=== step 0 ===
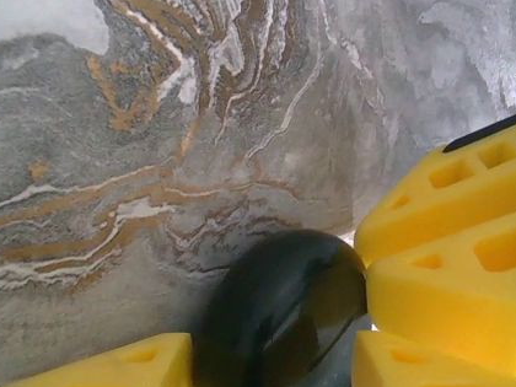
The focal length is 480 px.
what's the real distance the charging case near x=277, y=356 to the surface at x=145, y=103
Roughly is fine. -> Around 5 cm.
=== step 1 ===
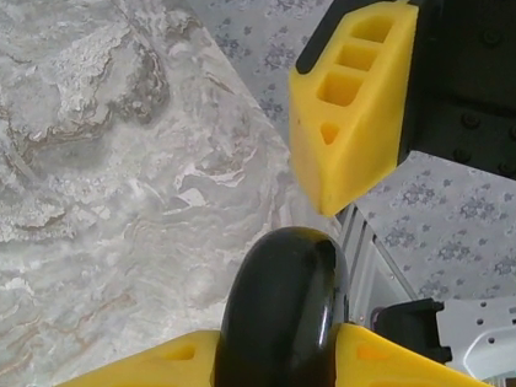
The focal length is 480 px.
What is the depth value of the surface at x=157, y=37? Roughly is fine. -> Around 53 cm.
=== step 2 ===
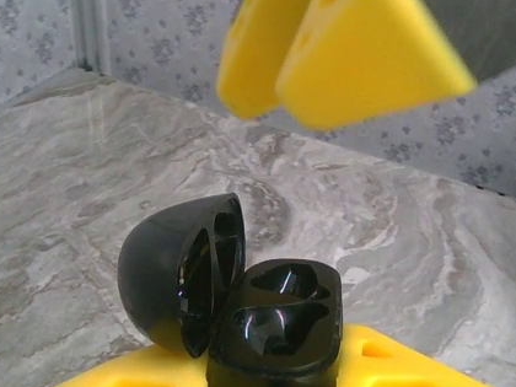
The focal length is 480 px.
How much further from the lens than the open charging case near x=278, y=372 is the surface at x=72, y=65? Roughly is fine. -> Around 73 cm.
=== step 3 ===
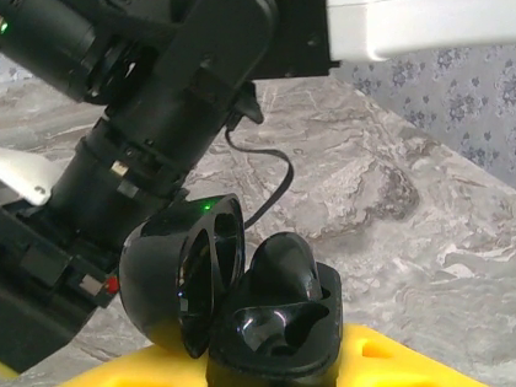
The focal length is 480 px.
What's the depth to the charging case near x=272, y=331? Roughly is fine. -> Around 7 cm.
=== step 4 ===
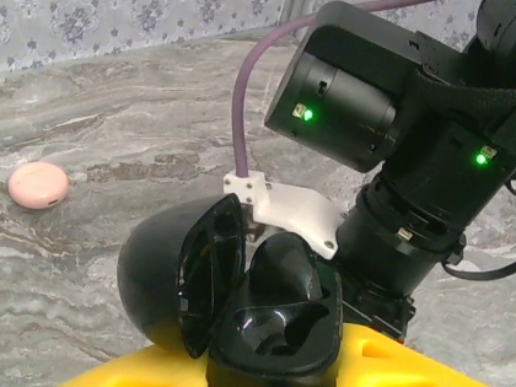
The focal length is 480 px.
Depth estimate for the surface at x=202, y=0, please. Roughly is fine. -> Around 72 cm.
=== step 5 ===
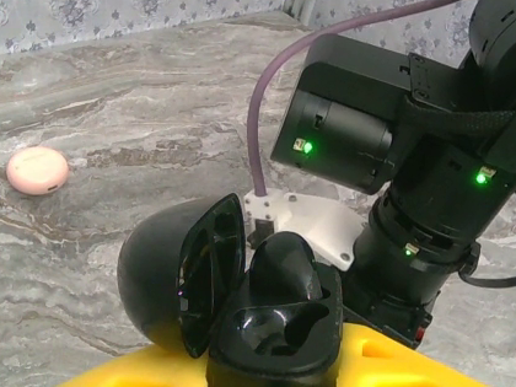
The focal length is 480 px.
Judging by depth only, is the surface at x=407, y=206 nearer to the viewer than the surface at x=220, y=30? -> Yes.
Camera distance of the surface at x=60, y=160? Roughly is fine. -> Around 42 cm.
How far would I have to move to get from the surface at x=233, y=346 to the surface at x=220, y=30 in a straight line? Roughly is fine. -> Around 70 cm.
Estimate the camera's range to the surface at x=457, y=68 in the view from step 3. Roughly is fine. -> Around 73 cm.
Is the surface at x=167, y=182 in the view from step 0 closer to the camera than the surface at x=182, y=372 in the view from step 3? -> No.
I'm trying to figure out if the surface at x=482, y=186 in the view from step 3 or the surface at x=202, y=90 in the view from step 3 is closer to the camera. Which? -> The surface at x=202, y=90 in the view from step 3.
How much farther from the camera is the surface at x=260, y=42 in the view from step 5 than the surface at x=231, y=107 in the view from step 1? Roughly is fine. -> 13 cm.
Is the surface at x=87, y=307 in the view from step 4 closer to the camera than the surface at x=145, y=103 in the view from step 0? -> No.
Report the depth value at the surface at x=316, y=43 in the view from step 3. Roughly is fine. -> Around 19 cm.
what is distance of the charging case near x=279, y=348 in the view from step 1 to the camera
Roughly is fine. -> Around 8 cm.
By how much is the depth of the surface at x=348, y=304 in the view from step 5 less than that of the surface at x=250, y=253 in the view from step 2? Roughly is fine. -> 21 cm.
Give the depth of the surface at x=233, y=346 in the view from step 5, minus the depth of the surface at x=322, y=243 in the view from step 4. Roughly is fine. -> -20 cm.
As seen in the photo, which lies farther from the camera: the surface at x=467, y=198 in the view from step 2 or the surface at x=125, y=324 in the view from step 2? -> The surface at x=467, y=198 in the view from step 2.
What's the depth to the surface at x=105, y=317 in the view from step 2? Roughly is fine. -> Around 41 cm.
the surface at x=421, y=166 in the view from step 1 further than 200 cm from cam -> No.
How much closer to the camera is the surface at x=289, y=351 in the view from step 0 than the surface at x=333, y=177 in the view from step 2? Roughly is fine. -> 52 cm.
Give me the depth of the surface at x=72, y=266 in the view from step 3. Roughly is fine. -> Around 22 cm.
